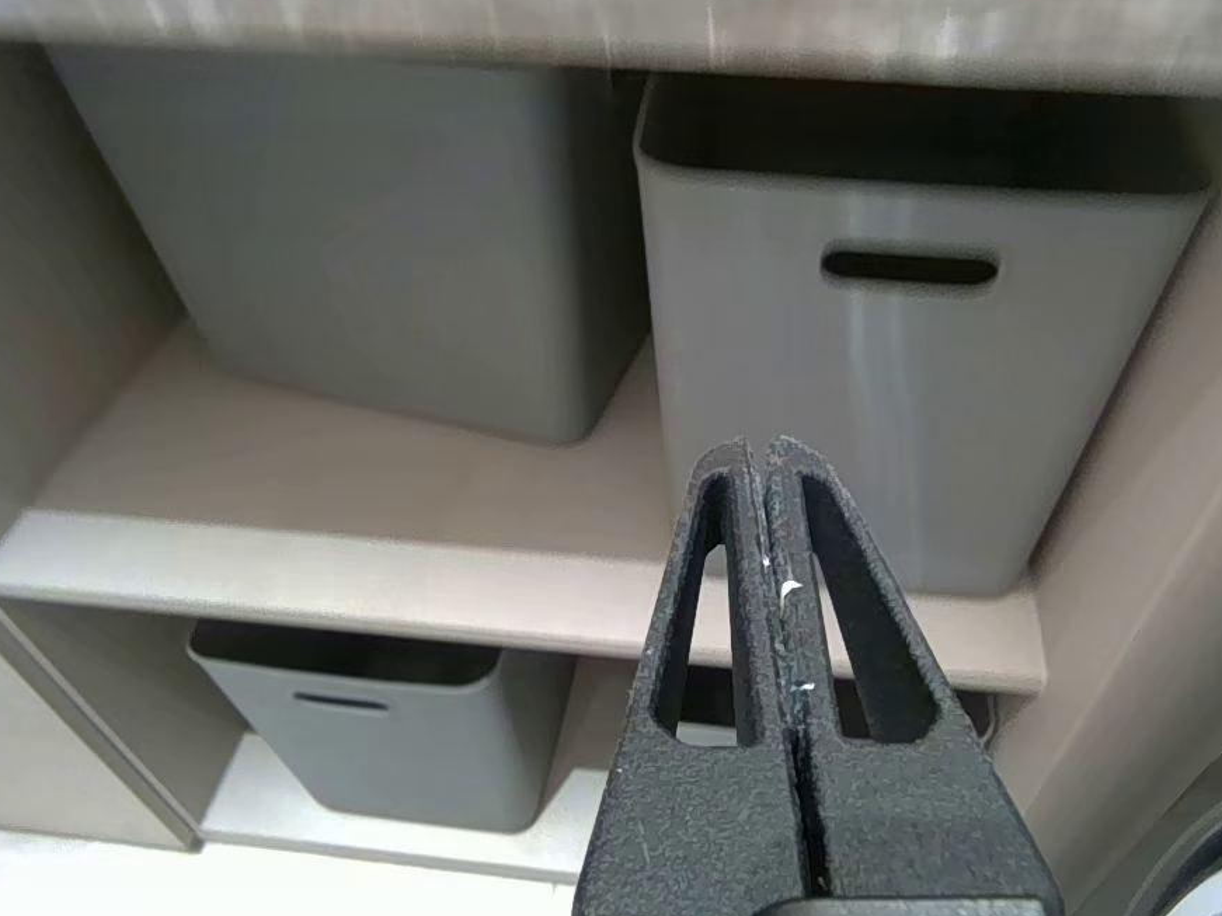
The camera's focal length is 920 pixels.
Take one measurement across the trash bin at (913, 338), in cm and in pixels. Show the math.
Actual span ≈ 23.3 cm
Opposite edges: (653, 325), (1130, 349)
Apparent span = √((1130 - 653)² + (349 - 325)²) = 478 px
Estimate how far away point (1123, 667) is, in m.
0.472
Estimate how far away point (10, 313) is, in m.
0.638
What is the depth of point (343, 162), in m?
0.553
